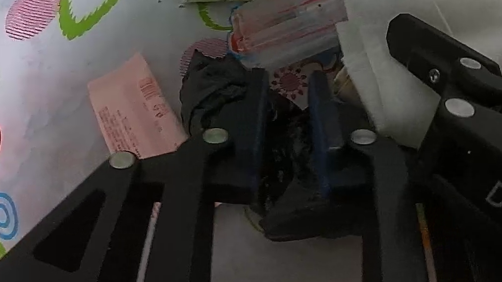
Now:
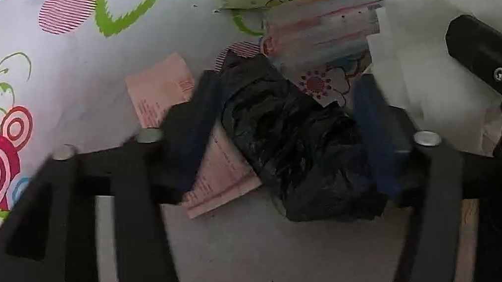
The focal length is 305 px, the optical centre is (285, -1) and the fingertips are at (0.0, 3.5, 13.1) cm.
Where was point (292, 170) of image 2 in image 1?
[270, 183]
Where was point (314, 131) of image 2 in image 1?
[293, 138]
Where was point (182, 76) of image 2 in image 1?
[144, 79]
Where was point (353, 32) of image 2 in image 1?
[331, 23]
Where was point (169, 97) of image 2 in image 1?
[131, 103]
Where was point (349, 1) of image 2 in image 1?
out of view
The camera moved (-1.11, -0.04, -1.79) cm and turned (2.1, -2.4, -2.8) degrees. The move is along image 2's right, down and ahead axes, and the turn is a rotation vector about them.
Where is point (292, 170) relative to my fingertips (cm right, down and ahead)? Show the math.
Same point in image 1: (270, 183)
Lens distortion: too large to triangulate
Estimated depth: about 11.2 cm
Right of the camera: about 0.3 cm
Down from the camera: about 7.1 cm
From the fingertips = (right, down, depth) - fingertips = (0.3, 7.1, 11.2) - (0.0, 3.5, 13.1) = (0.3, 3.6, -1.9) cm
Between the fingers? no
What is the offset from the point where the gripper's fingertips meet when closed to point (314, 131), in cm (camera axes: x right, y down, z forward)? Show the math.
Same point in image 1: (293, 138)
Lens distortion: too large to triangulate
Estimated depth: about 11.8 cm
Right of the camera: about 1.2 cm
Down from the camera: about 5.5 cm
From the fingertips = (right, down, depth) - fingertips = (1.2, 5.5, 11.8) - (0.0, 3.5, 13.1) = (1.2, 2.0, -1.3) cm
Between the fingers? maybe
